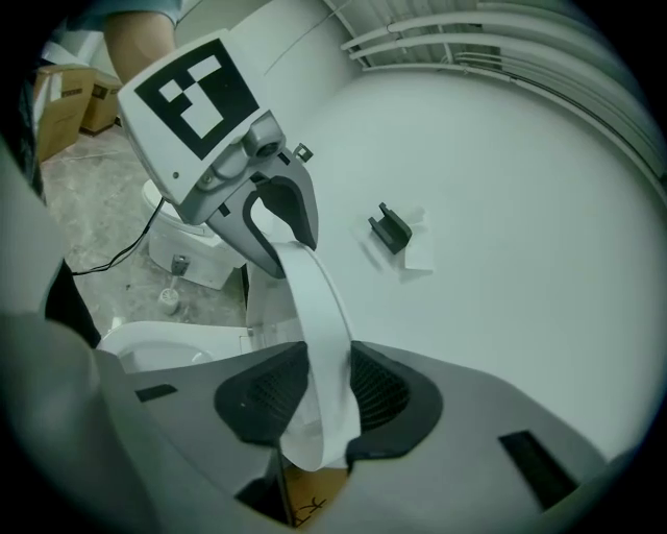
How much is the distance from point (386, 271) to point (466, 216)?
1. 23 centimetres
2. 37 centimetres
2

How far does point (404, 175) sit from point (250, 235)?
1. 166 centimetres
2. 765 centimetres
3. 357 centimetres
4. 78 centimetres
4

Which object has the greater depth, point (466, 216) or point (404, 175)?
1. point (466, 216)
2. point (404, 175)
2

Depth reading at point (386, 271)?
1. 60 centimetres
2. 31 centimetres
1

